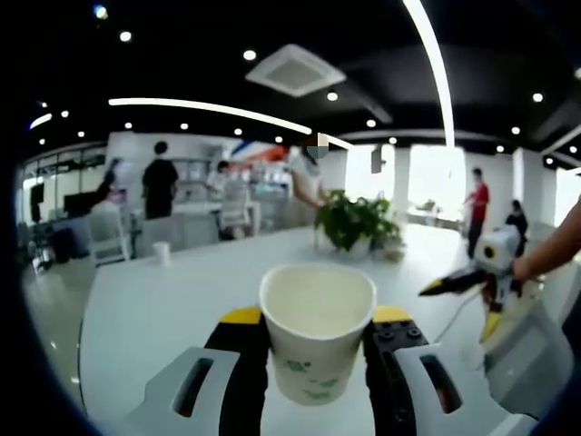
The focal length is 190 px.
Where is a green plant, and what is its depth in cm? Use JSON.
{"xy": [348, 222], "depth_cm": 76.5}
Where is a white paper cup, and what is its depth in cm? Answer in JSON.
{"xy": [318, 306], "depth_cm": 12.4}
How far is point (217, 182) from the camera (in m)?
3.55
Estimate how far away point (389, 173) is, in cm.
503.9
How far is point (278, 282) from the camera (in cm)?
10.9
